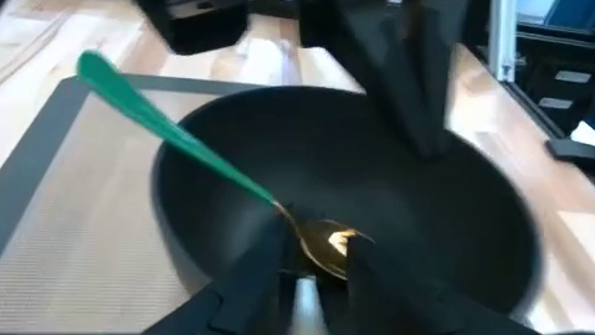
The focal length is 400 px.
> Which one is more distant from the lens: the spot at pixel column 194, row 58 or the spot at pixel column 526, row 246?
The spot at pixel column 194, row 58
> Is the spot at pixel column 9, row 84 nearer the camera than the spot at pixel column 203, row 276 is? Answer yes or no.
No
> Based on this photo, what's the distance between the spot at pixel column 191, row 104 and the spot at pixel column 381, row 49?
217 mm
